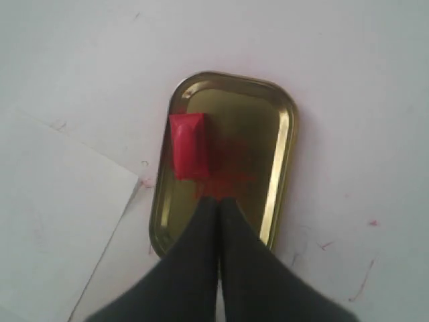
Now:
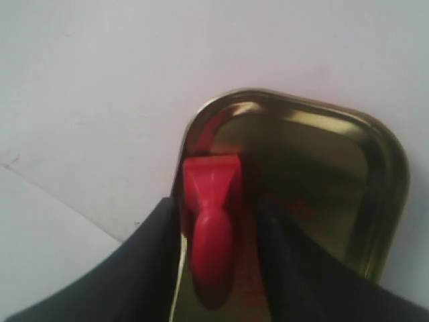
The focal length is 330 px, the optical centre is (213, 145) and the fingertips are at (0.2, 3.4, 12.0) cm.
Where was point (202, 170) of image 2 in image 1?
[179, 117]
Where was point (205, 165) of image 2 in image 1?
[180, 113]
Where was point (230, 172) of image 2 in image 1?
[196, 118]
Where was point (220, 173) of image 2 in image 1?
[190, 118]
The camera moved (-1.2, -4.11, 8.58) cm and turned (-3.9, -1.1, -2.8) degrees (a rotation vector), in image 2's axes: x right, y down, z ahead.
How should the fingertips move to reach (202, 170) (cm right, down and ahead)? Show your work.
In image 1: (179, 117)
Lens distortion: small
Without the rotation = (179, 117) rotated by (3.9, 1.1, 2.8) degrees = (187, 93)
Shift in y = 93 − 170 = -77 px
Pixels from centre = 93 − 145 = -52 px
Depth = (focal length × move down − pixels from centre × move ahead) ÷ shift = (330 × (-4.11) − (-52) × 8.58) ÷ (-77) = (-1356.3 − (-446.16)) ÷ (-77) = -910.14 ÷ (-77) = 11.8 cm
Right of the camera = (x − centre x) × depth ÷ focal length = (202 − 213) × 11.8 ÷ 330 = -0.4 cm
Down from the camera = (y − centre y) × depth ÷ focal length = (170 − 145) × 11.8 ÷ 330 = 0.9 cm
From the fingertips = (right, down, depth) − fingertips = (-0.4, 0.9, 11.8) − (0.2, 3.4, 12.0) = (-0.6, -2.5, -0.2) cm
Would the fingertips close on that exact spot? no
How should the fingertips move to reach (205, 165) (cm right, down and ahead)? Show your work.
In image 1: (180, 113)
Lens distortion: small
Without the rotation = (180, 113) rotated by (3.9, 1.1, 2.8) degrees = (188, 89)
Shift in y = 89 − 165 = -76 px
Pixels from centre = 89 − 145 = -56 px
Depth = (focal length × move down − pixels from centre × move ahead) ÷ shift = (330 × (-4.11) − (-56) × 8.58) ÷ (-76) = (-1356.3 − (-480.48)) ÷ (-76) = -875.82 ÷ (-76) = 11.5 cm
Right of the camera = (x − centre x) × depth ÷ focal length = (205 − 213) × 11.5 ÷ 330 = -0.3 cm
Down from the camera = (y − centre y) × depth ÷ focal length = (165 − 145) × 11.5 ÷ 330 = 0.7 cm
From the fingertips = (right, down, depth) − fingertips = (-0.3, 0.7, 11.5) − (0.2, 3.4, 12.0) = (-0.5, -2.7, -0.5) cm
Would the fingertips close on that exact spot? no
